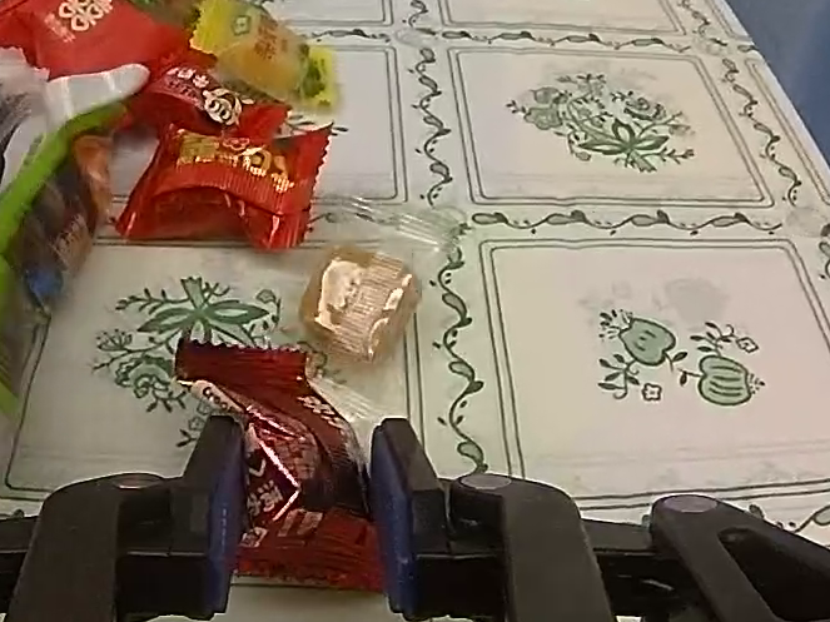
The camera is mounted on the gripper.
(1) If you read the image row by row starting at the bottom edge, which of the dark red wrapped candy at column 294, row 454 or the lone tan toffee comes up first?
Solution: the dark red wrapped candy
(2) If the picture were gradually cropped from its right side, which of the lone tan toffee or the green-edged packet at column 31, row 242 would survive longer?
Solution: the green-edged packet
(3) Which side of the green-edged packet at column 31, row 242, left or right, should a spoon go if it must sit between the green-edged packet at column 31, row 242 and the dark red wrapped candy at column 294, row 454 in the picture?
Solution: right
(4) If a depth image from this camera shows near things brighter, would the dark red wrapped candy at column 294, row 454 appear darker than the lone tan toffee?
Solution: no
